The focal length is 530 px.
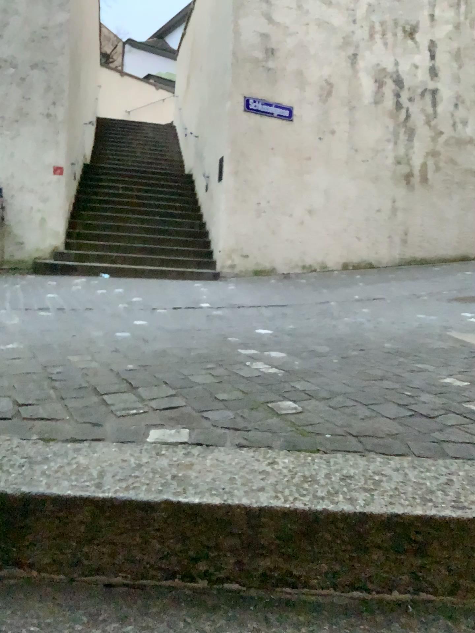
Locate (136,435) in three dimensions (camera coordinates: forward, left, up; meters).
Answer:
(1.31, 0.25, -0.31)

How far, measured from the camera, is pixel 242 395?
166 centimetres

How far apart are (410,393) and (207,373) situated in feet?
2.33

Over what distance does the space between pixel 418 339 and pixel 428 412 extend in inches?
55.3

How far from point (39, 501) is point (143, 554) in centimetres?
22

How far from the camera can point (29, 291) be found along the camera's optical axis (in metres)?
4.69

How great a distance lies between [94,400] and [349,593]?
0.85 metres

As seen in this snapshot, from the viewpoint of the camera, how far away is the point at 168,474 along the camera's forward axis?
1.12 m

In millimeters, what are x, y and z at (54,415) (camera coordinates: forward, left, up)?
(1401, 481, -280)

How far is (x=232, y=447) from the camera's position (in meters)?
1.27

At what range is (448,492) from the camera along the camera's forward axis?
3.60 ft

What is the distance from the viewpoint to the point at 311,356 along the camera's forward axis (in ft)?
7.73

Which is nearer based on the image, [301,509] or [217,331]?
[301,509]

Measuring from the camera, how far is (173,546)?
1.02 m

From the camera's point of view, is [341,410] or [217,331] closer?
[341,410]

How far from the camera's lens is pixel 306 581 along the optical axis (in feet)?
3.37

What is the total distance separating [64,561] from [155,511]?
0.20m

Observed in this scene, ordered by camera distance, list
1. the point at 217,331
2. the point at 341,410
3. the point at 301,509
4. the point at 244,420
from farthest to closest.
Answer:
the point at 217,331, the point at 341,410, the point at 244,420, the point at 301,509

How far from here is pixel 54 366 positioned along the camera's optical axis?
1.87 meters

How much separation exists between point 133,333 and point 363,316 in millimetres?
1837

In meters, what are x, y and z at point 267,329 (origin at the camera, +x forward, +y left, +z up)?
(3.09, -0.18, -0.11)

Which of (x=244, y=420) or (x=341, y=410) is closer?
(x=244, y=420)

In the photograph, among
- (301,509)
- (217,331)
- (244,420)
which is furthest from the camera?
(217,331)
